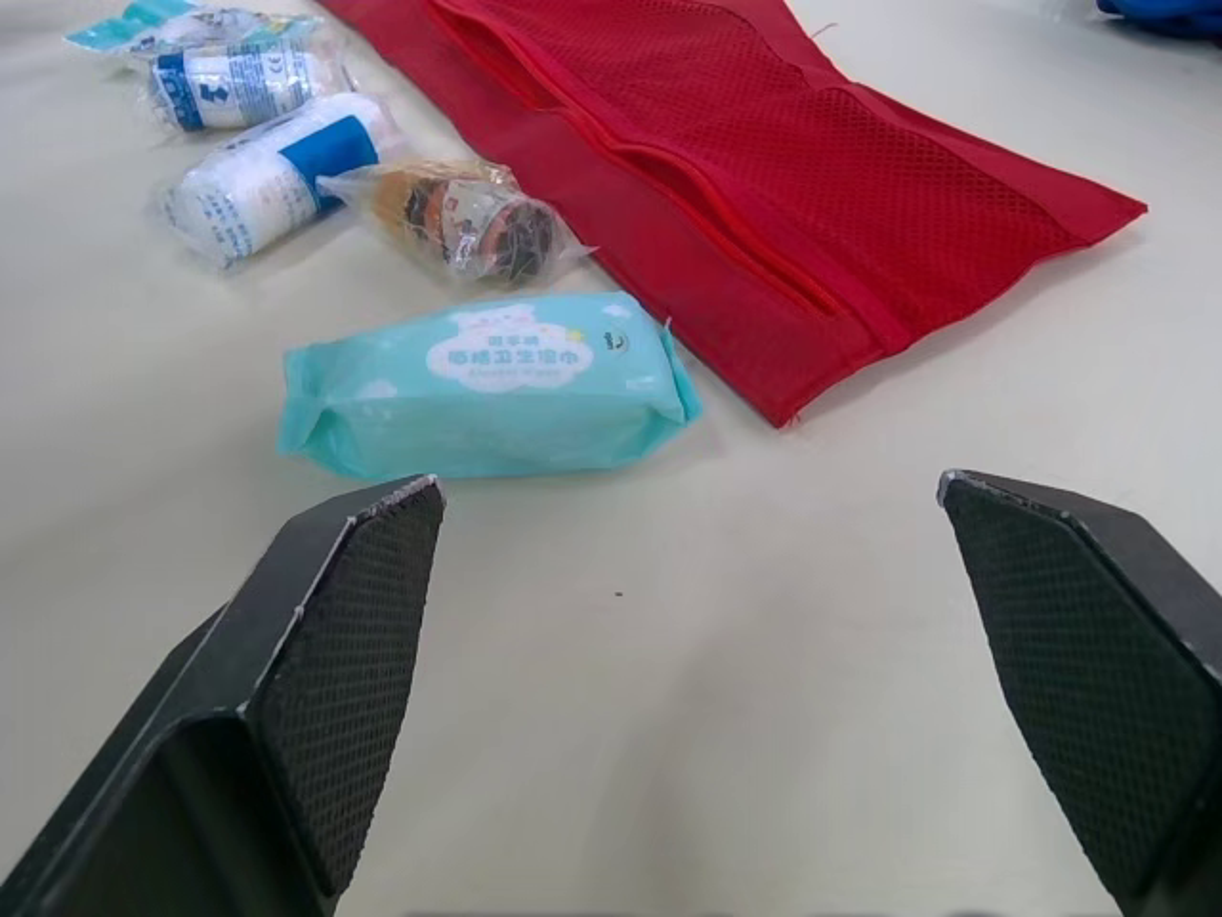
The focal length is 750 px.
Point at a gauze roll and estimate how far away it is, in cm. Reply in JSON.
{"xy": [252, 191], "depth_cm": 24.3}
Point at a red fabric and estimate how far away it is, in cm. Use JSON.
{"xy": [783, 211], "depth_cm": 25.2}
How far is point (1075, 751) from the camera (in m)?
0.072
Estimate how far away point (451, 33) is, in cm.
35.0
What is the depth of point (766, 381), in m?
0.203
